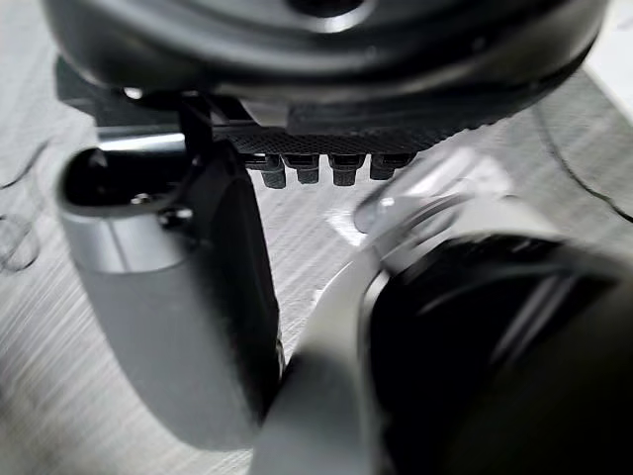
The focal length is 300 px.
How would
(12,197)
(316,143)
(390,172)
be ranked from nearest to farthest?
(316,143), (390,172), (12,197)

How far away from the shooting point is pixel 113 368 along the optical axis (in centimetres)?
84.4

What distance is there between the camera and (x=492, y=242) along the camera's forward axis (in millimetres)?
145

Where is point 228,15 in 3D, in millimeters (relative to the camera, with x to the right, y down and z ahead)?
(-13, -32, 42)

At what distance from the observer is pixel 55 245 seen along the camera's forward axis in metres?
0.79

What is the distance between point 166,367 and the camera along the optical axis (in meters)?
0.06

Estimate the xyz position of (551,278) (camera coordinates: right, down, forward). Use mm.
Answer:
(78, 12, 101)

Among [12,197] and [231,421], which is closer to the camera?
[231,421]

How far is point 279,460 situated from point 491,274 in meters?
0.10

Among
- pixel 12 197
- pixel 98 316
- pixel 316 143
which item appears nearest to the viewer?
pixel 98 316

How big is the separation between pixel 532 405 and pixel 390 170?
0.09 metres

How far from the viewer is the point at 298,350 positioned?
0.303 feet

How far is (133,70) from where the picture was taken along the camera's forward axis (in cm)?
4.6

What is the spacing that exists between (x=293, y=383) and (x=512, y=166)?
64.3 cm

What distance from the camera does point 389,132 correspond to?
0.07 m

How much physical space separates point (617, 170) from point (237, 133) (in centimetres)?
75.3

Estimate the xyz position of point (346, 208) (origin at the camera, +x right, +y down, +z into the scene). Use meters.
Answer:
(0.053, -0.072, 0.635)

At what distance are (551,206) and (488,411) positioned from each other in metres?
0.66

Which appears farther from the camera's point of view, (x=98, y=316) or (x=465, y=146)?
(x=465, y=146)

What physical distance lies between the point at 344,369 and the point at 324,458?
0.02 m

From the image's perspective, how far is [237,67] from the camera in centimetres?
4.6

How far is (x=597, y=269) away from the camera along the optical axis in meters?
0.10
